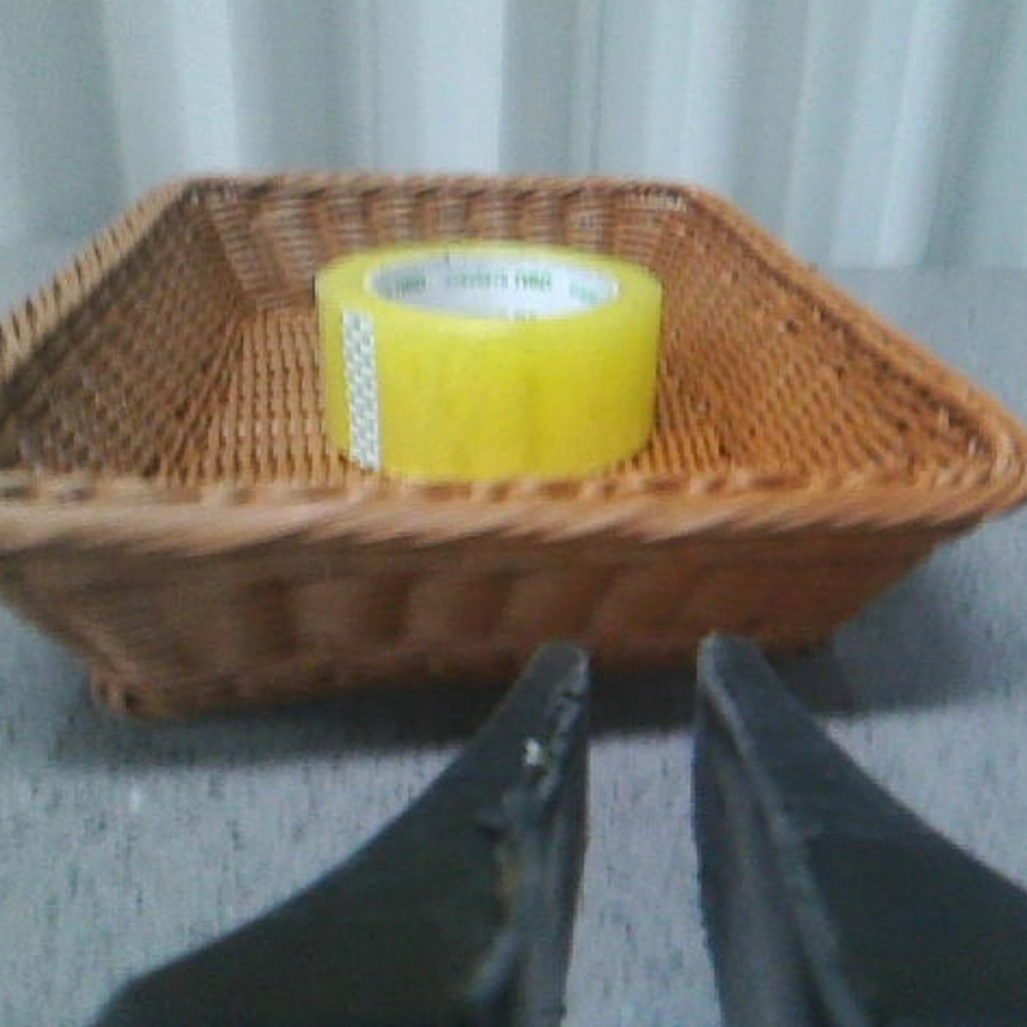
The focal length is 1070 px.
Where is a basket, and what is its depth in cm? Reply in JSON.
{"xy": [148, 489], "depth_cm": 19.0}
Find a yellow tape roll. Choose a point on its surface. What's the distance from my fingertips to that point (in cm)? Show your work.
Where the fingertips would meet: at (636, 767), depth ≈ 11.6 cm
Yellow tape roll: at (480, 359), depth ≈ 30.1 cm
Forward = object depth - fingertip depth = 30.1 - 11.6 = 18.5 cm
Right of the fingertips ≈ -4.4 cm
Down from the fingertips ≈ -6.2 cm
Total distance = √(forward² + right² + down²) = √(18.5² + (-4.4)² + (-6.2)²) = 20.0 cm
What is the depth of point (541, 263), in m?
0.376
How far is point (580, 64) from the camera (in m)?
0.638
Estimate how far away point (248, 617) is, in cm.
21.0
